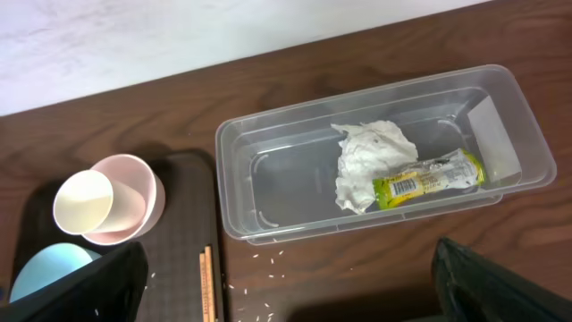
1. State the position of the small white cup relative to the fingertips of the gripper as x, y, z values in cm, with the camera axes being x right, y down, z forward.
(-21.7, 2.0, 24.4)
